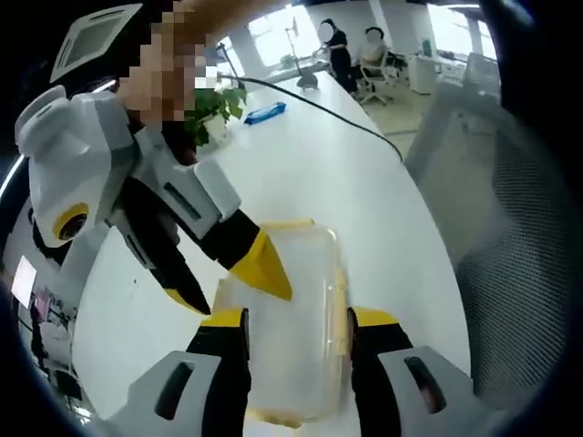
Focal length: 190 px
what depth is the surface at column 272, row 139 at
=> 0.525 m
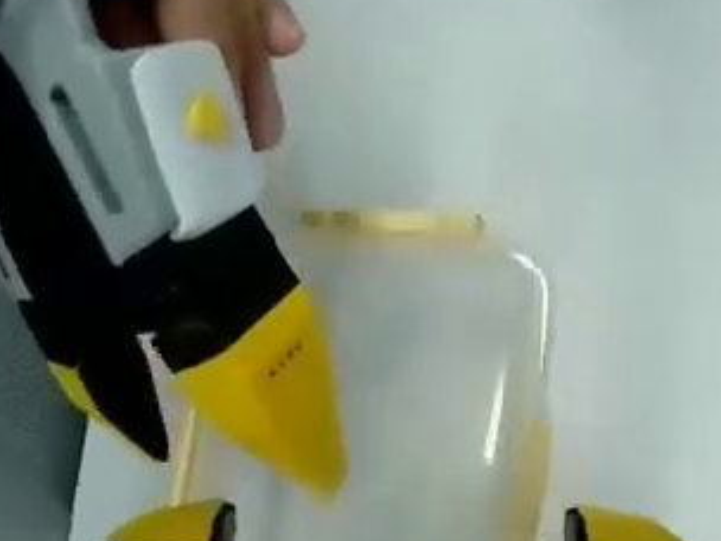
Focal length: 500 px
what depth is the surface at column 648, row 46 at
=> 0.253 m
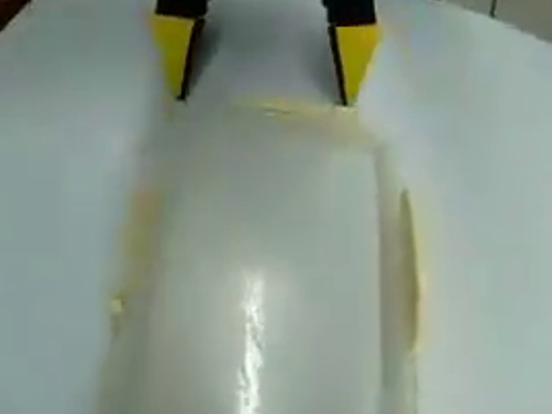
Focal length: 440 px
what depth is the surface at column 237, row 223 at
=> 0.183 m
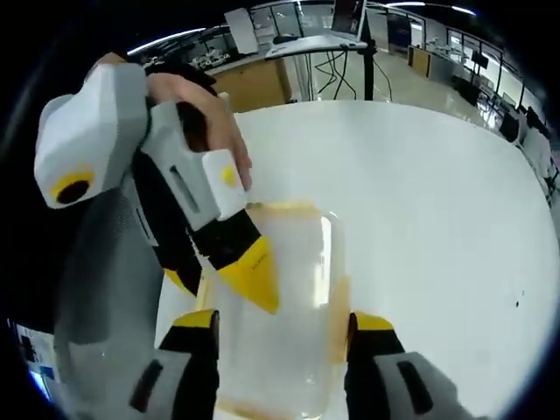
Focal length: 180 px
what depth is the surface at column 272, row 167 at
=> 0.289 m
